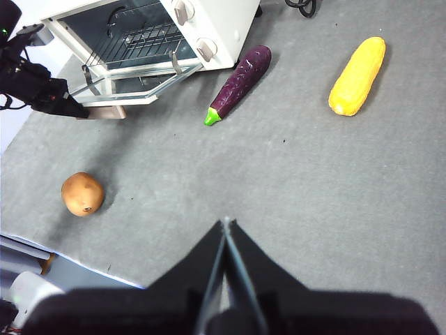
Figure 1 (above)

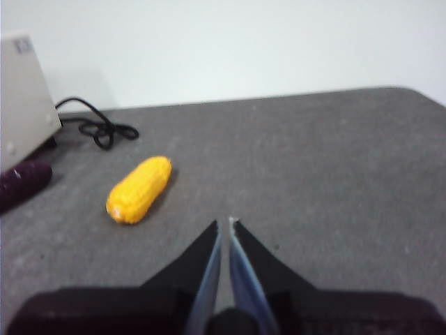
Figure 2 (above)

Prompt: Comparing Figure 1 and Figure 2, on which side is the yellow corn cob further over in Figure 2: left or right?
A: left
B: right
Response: A

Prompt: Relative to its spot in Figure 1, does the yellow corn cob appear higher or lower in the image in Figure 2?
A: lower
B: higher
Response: A

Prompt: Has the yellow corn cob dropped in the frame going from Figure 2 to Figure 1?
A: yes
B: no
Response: B

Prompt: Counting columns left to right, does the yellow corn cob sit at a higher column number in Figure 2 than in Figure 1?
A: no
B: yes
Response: A

